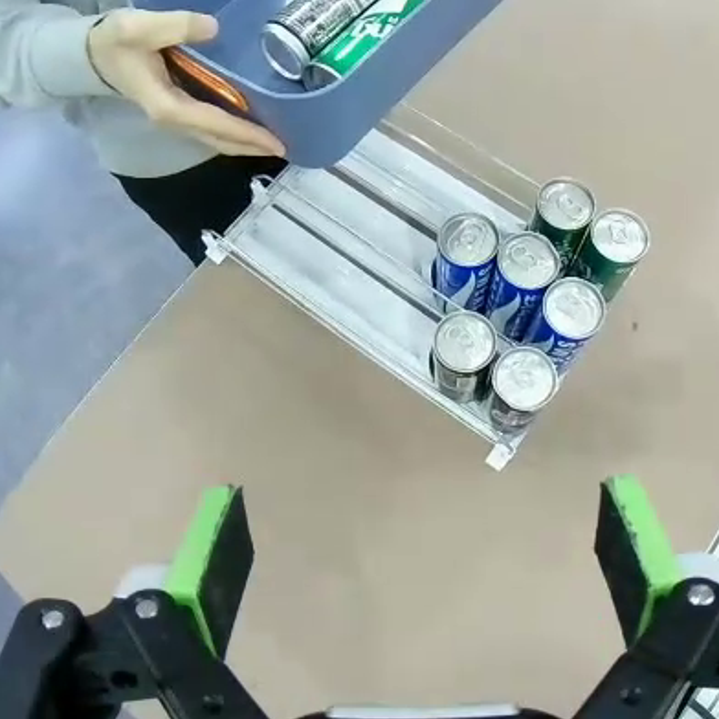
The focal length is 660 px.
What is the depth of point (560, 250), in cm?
57.8
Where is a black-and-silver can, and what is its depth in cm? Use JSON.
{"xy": [461, 354], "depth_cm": 52.1}
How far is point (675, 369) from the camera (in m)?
0.644
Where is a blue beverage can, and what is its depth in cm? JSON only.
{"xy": [525, 268], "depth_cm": 53.1}
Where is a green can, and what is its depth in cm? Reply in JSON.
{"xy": [615, 244], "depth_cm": 53.9}
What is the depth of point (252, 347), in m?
0.650
